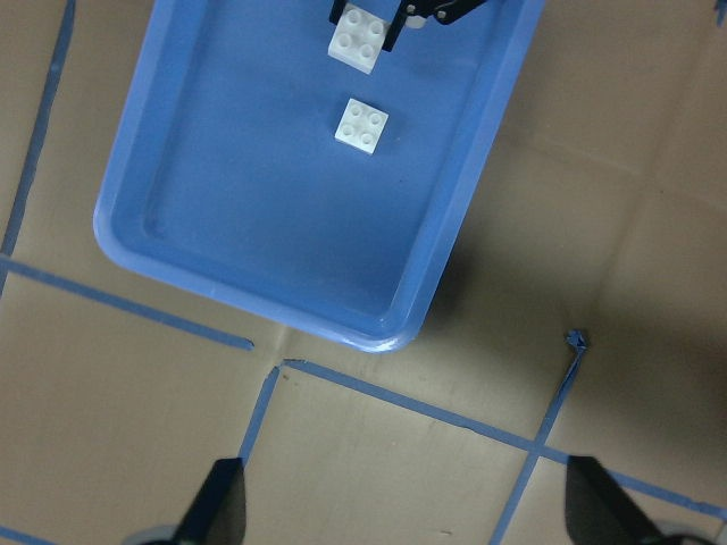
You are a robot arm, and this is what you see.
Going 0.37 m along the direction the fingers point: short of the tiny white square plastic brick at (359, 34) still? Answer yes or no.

No

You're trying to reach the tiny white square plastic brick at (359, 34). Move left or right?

Left

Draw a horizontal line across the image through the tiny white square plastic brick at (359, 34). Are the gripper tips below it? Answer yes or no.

Yes

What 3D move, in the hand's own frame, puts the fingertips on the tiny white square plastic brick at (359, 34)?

0.018 m to the left, 0.206 m up, 0.240 m forward

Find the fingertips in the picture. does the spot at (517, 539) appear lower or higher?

Lower

